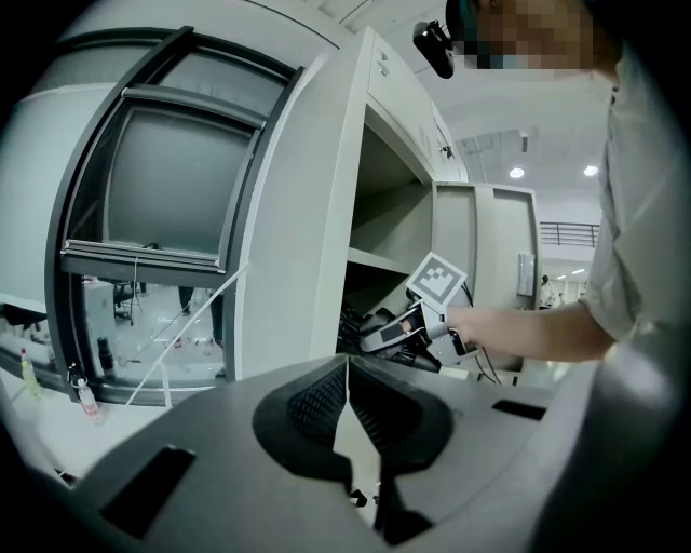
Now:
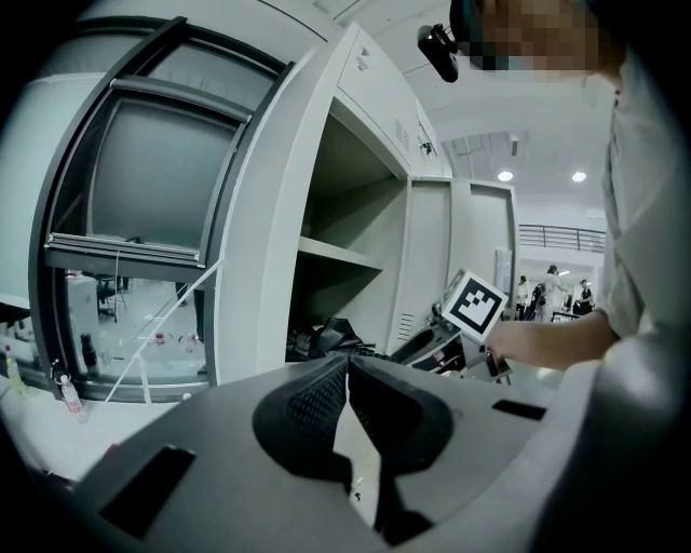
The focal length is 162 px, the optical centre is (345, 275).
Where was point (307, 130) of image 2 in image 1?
[349, 138]
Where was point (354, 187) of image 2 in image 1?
[376, 192]
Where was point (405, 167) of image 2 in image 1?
[430, 172]
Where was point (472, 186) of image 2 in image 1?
[495, 190]
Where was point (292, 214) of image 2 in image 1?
[341, 224]
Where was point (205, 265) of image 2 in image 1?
[226, 270]
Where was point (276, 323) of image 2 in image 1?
[328, 334]
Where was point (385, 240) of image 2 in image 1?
[411, 245]
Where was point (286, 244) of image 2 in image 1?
[337, 255]
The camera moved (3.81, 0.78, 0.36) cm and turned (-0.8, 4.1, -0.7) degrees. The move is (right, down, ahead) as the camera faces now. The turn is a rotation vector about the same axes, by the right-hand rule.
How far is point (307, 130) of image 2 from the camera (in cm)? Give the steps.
Same point in image 1: (349, 138)
Lens distortion: too large to triangulate
Estimated depth ≈ 14.4 cm
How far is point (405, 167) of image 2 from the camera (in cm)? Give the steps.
Same point in image 1: (430, 172)
Lens distortion: too large to triangulate
Estimated depth ≈ 32.1 cm
